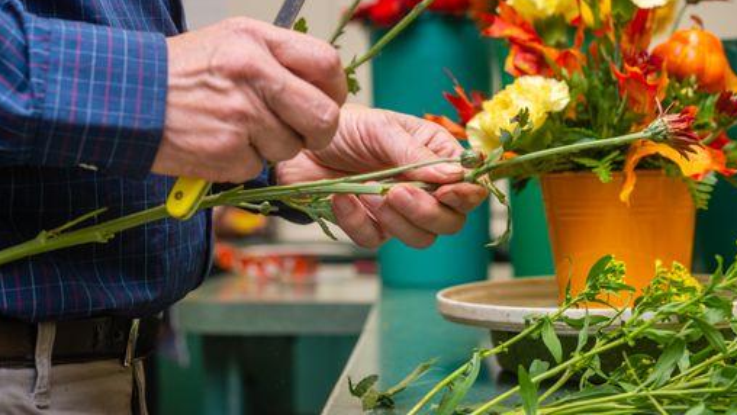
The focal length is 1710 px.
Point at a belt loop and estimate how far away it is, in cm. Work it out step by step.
Position in the image: (44, 363)
Opposite edges: (41, 408), (47, 322)
Size in pixels = sqrt((47 - 41)**2 + (408 - 322)**2) = 86 px
Actual size ~ 6.0 cm
Depth = focal length * actual size / size in pixels = 1710 * 6.0 / 86 = 119.3 cm
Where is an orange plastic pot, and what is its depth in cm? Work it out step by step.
Position in the image: (617, 225)
Opposite edges: (547, 224), (694, 224)
Size in pixels = 694 - 547 = 147 px
Actual size ~ 11.3 cm
Depth = focal length * actual size / size in pixels = 1710 * 11.3 / 147 = 131.4 cm
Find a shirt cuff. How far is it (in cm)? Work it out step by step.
Position in the image: (97, 96)
Opposite edges: (74, 22), (124, 176)
Size in pixels = sqrt((124 - 74)**2 + (176 - 22)**2) = 162 px
Actual size ~ 10.2 cm
Depth = focal length * actual size / size in pixels = 1710 * 10.2 / 162 = 107.7 cm
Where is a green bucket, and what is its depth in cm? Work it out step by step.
Position in the image: (424, 95)
Opposite edges: (430, 13), (438, 286)
Size in pixels = sqrt((438 - 430)**2 + (286 - 13)**2) = 273 px
Actual size ~ 33.6 cm
Depth = focal length * actual size / size in pixels = 1710 * 33.6 / 273 = 210.5 cm
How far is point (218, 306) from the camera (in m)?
2.240
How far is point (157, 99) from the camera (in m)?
1.086
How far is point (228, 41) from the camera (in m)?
1.083
